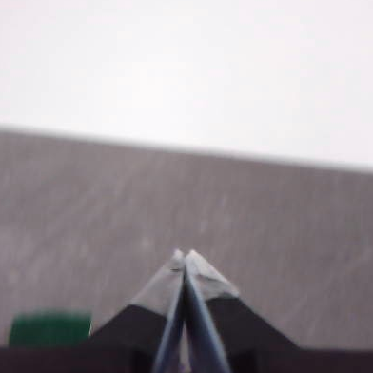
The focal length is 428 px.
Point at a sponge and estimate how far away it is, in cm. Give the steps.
Position in the image: (51, 327)
Edges: (9, 329), (91, 329)
Apparent span = 91 − 9 = 82 px
Real span ≈ 6.8 cm
Distance from the camera = focal length × real span / apparent span = 428 × 6.8 / 82 = 35.5 cm
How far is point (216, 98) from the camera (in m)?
0.776
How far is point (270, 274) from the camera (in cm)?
49.3
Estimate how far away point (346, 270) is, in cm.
50.5
